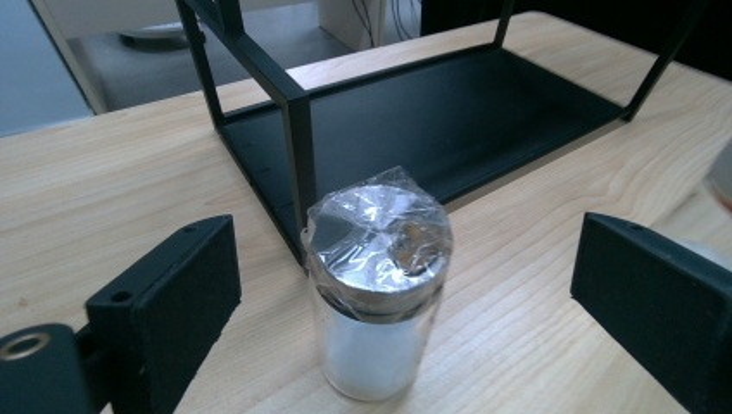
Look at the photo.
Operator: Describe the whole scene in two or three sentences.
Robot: A clear container with a shiny silver top and white contents stands on a light wooden table between two dark gripper fingers. Behind it is a black frame with a flat base and upright posts. A grey floor and some cables are visible in the background.
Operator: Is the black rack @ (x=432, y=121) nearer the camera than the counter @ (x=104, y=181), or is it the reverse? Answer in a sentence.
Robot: The black rack @ (x=432, y=121) and the counter @ (x=104, y=181) differ in depth, and the closer of them is the counter.
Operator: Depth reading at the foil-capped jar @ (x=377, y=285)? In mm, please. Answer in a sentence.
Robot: Looking through the camera, the foil-capped jar @ (x=377, y=285) is about 136 millimetres away.
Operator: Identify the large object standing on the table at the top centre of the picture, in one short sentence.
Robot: It is a black rack or frame with a flat base and thin upright posts.
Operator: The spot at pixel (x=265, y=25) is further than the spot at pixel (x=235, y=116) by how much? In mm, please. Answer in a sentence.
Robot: Taking the spot at pixel (x=235, y=116) as the reference, the spot at pixel (x=265, y=25) is farther away by 2007 millimetres.
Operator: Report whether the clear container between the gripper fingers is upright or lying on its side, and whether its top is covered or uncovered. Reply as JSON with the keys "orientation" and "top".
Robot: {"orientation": "upright", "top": "covered"}
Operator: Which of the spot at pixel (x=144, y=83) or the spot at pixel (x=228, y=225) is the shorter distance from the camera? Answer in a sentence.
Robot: Out of the spot at pixel (x=144, y=83) and the spot at pixel (x=228, y=225), closest to the camera is the spot at pixel (x=228, y=225).
